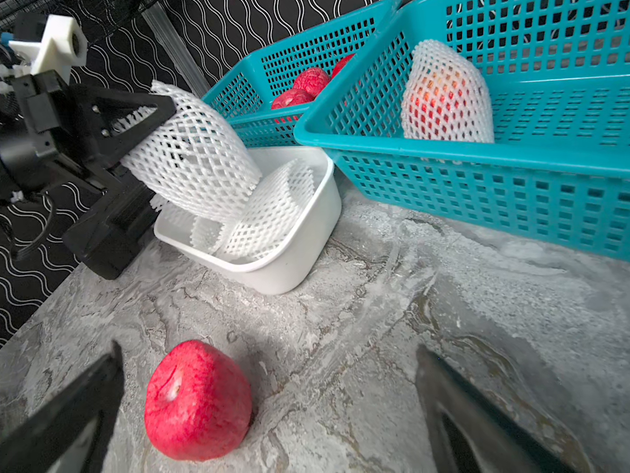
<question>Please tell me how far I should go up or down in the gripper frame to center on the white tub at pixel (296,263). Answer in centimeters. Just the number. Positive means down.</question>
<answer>8.3</answer>
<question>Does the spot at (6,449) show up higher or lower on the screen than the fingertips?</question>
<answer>lower</answer>
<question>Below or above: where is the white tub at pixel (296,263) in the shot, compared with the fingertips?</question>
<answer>above</answer>
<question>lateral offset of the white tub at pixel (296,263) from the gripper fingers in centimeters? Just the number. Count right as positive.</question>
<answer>2.0</answer>
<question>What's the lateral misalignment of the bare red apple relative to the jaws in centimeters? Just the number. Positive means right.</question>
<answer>-5.0</answer>
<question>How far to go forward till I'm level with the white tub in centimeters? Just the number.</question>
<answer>16.1</answer>
